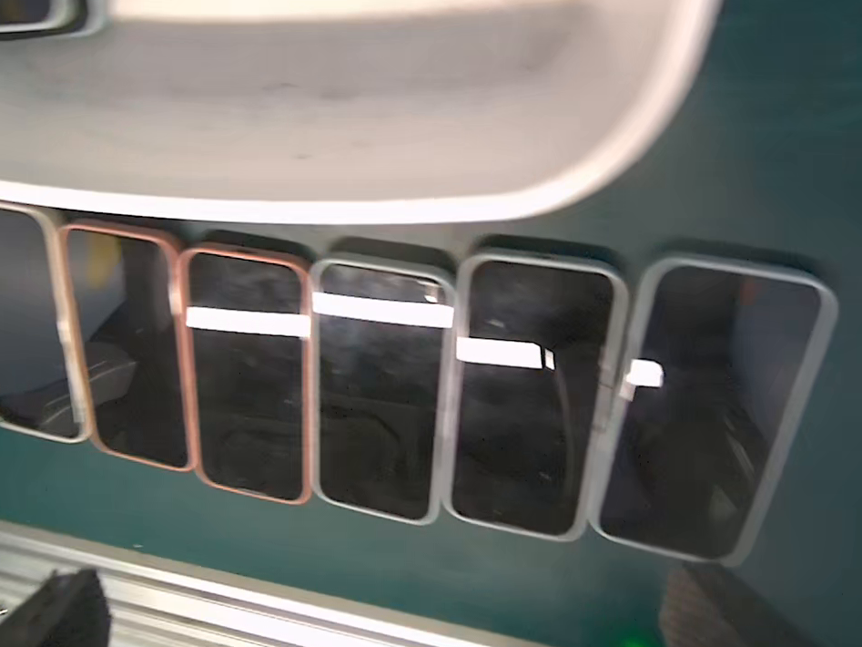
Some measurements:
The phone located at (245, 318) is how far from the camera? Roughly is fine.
0.33 m

